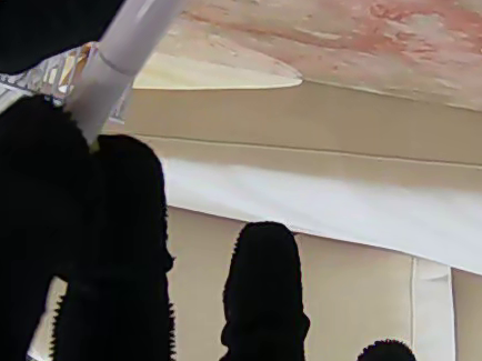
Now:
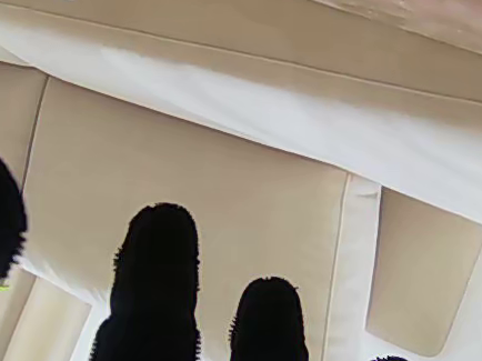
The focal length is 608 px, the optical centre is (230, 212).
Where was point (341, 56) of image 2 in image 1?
[389, 139]
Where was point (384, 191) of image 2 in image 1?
[454, 273]
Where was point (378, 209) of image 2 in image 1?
[450, 294]
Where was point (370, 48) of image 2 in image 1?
[418, 129]
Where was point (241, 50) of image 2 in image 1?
[287, 145]
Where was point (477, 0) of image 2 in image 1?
out of view
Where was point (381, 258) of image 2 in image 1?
[463, 344]
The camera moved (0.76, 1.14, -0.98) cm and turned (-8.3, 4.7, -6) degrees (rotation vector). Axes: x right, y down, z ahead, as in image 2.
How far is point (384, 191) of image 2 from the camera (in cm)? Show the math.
Match in image 1: (454, 273)
Lens distortion: small
With the camera's turn undone = (454, 273) rotated by (8.3, -4.7, 6) degrees = (395, 204)
Disparity in y = 204 - 191 = 13 px
Pixels from centre = 204 - 212 = -8 px
Depth = (focal length * move down - pixels from centre * move ahead) / disparity = (608 * 1.14 - (-8) * (-0.98)) / 13 = (693.12 - 7.84) / 13 = 685.28 / 13 = 52.7 cm
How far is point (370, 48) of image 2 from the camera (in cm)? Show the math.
Match in image 1: (418, 129)
Lens distortion: small
With the camera's turn undone = (418, 129) rotated by (8.3, -4.7, 6) degrees = (381, 58)
Disparity in x = 381 - 370 = 11 px
Pixels from centre = 381 - 230 = 151 px
Depth = (focal length * move right - pixels from centre * move ahead) / disparity = (608 * 0.76 - 151 * (-0.98)) / 11 = (462.08 - (-147.98)) / 11 = 610.06 / 11 = 55.5 cm
